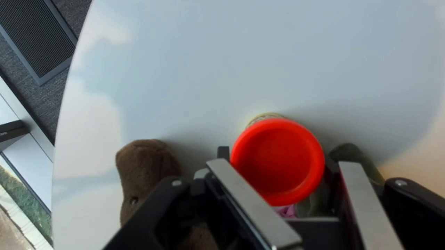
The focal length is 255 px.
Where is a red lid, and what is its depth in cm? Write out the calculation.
Pixel: (278, 159)
Endpoints: (248, 124), (312, 192)
Size in pixels = √((312 − 248)² + (192 − 124)²) = 93 px
Actual size ≈ 5.2 cm
Depth = focal length × actual size ÷ size in pixels = 255 × 5.2 ÷ 93 = 14.3 cm
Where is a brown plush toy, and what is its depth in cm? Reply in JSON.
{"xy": [146, 170], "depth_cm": 16.3}
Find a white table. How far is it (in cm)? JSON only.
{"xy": [243, 51], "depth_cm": 18.1}
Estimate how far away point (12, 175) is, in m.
1.11
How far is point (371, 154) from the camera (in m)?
0.19
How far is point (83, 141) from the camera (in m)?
0.21
